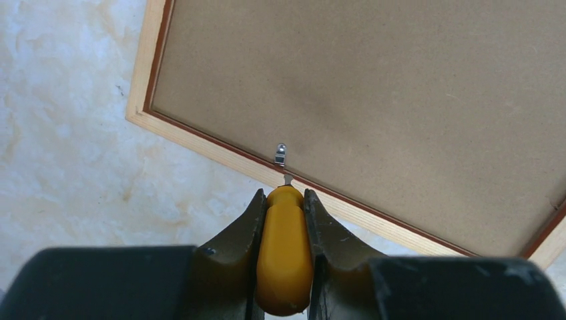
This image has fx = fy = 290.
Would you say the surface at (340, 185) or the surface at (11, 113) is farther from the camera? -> the surface at (11, 113)
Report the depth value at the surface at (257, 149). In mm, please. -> approximately 232 millimeters
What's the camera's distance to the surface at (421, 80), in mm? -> approximately 192 millimeters
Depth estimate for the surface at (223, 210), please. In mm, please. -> approximately 260 millimeters
